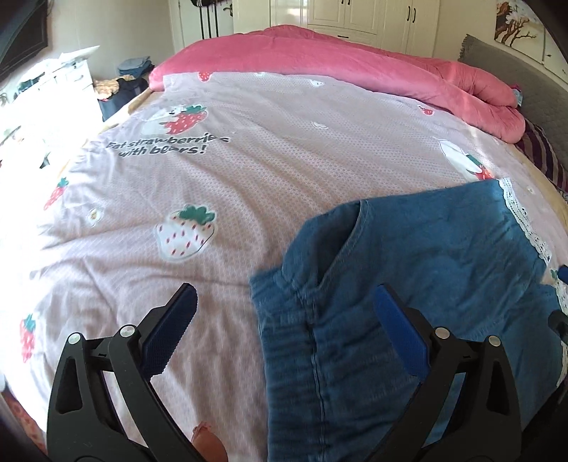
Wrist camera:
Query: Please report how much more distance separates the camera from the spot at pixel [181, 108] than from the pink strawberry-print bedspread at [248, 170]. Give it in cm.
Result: 14
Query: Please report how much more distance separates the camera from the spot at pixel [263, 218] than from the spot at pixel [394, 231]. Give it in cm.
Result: 3
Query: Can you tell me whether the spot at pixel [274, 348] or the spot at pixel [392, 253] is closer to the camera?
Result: spot at pixel [274, 348]
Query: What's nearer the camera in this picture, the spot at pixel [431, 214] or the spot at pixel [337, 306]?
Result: spot at pixel [337, 306]
